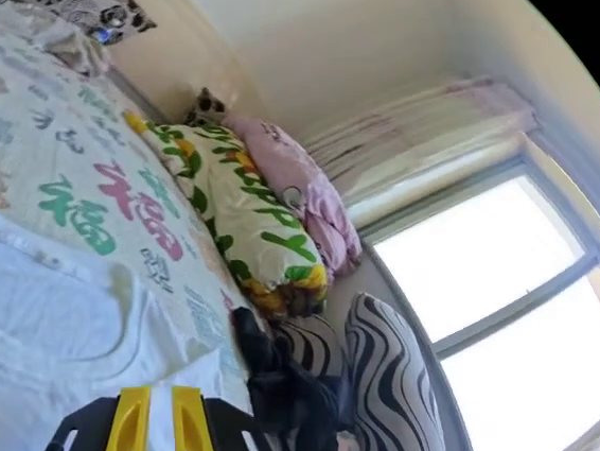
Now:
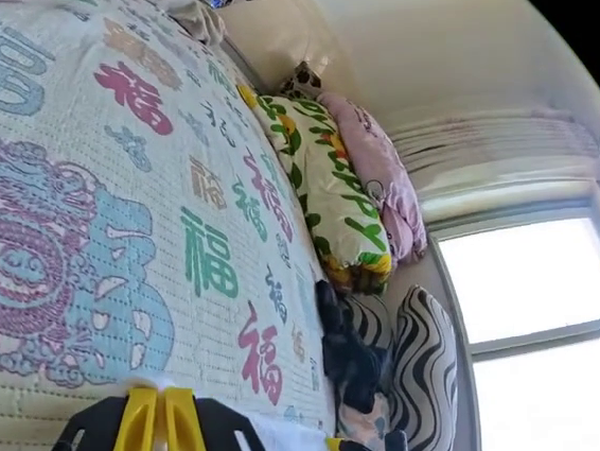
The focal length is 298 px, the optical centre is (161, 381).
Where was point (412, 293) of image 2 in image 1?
[357, 302]
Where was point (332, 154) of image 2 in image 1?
[239, 170]
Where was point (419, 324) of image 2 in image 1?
[373, 335]
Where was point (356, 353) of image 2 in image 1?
[302, 390]
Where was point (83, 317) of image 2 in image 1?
out of view
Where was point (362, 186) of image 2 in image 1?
[277, 197]
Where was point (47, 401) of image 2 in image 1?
out of view
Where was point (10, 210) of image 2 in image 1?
out of view
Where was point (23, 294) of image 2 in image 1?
out of view
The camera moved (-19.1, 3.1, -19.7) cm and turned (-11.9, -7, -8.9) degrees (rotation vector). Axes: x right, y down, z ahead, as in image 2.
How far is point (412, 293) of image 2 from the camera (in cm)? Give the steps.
Match in image 1: (357, 302)
Lens distortion: too large to triangulate
Estimated depth: about 99.7 cm
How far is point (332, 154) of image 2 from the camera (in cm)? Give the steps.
Match in image 1: (239, 170)
Lens distortion: too large to triangulate
Estimated depth: about 97.1 cm
